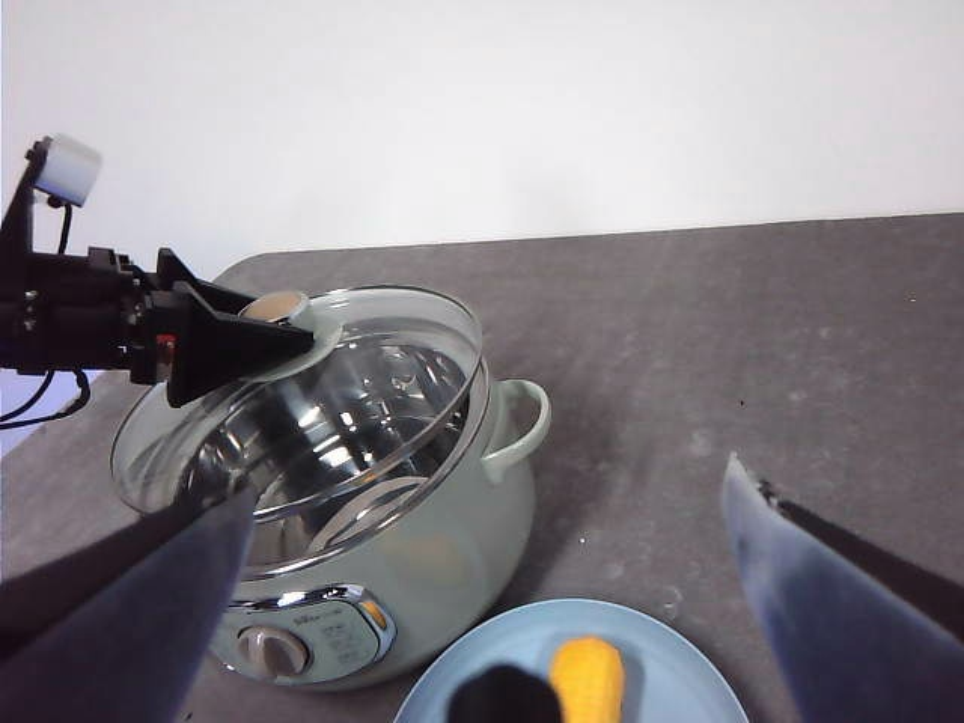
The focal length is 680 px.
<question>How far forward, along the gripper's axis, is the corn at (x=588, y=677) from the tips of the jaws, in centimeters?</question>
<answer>That'd be 16.1 centimeters.</answer>
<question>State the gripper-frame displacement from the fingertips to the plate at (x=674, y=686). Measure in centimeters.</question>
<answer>Roughly 10.1 centimeters right, 23.5 centimeters down and 17.3 centimeters forward.</answer>
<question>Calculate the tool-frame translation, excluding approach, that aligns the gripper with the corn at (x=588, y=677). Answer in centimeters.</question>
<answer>In the gripper's frame, pointing the fingers straight at the corn at (x=588, y=677) calls for a shift of 5.0 centimeters right and 21.6 centimeters down.</answer>
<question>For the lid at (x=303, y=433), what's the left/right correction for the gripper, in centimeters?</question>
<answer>It's 14.4 centimeters left.</answer>
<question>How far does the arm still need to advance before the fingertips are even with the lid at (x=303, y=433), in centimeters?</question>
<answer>Estimated 34.8 centimeters.</answer>
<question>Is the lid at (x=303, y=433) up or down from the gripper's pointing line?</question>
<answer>For pointing at the lid at (x=303, y=433), the required vertical shift in the gripper's own frame is down.</answer>
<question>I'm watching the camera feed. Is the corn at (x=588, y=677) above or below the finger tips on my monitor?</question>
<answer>In the image, the corn at (x=588, y=677) is below the finger tips.</answer>
